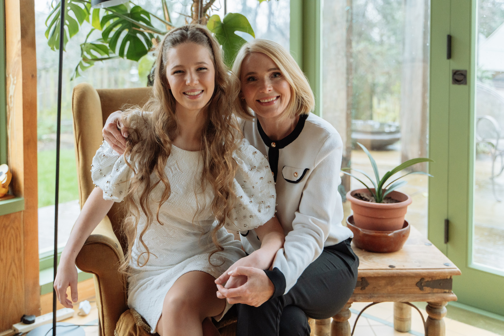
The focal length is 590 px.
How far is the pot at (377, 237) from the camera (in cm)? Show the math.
Endpoints: (347, 226), (409, 232)
True size ≈ 21.6 cm
Size in pixels = √((409 - 347)² + (232 - 226)²) = 62 px
Distance = focal length · true size / size in pixels = 590 · 21.6 / 62 = 205.5 cm
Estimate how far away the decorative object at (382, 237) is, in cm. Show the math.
Endpoints: (347, 226), (409, 232)
True size ≈ 21.6 cm
Size in pixels = √((409 - 347)² + (232 - 226)²) = 62 px
Distance = focal length · true size / size in pixels = 590 · 21.6 / 62 = 205.5 cm
